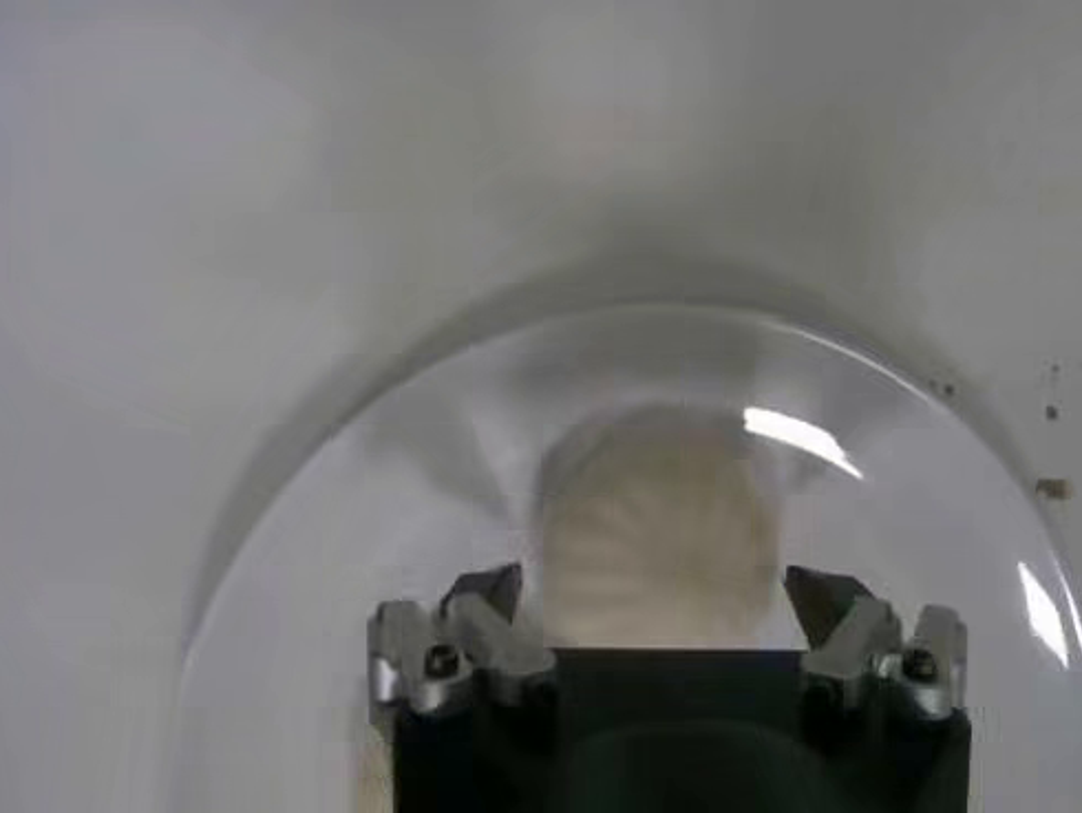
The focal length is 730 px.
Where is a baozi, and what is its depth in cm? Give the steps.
Pixel: (656, 533)
Opposite edges: (539, 528), (776, 528)
Apparent size = 776 - 539 = 237 px
True size ≈ 8.1 cm
Depth = focal length * true size / apparent size = 730 * 8.1 / 237 = 24.9 cm
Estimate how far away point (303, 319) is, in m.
0.241
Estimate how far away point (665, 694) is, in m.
0.148
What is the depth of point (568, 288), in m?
0.252
